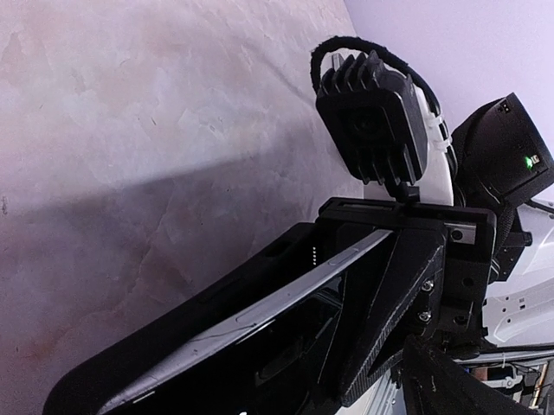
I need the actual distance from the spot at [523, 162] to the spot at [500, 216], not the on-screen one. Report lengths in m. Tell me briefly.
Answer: About 0.040 metres, straight-line.
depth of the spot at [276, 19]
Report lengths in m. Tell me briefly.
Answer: About 0.237 metres.
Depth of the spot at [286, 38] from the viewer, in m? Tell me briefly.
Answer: Looks like 0.247 metres.
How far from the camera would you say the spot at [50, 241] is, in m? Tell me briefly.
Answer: Approximately 0.082 metres.
